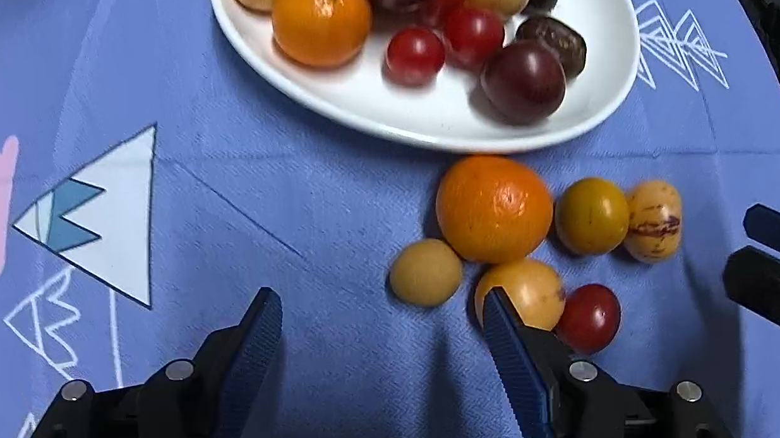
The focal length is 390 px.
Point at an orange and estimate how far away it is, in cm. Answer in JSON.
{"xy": [495, 207], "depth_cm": 13.7}
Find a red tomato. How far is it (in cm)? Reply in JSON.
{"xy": [414, 54], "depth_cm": 16.8}
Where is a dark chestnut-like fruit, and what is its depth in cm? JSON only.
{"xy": [547, 31], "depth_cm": 18.1}
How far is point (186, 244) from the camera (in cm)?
16.3
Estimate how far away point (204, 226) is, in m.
0.166
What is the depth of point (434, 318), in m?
0.166
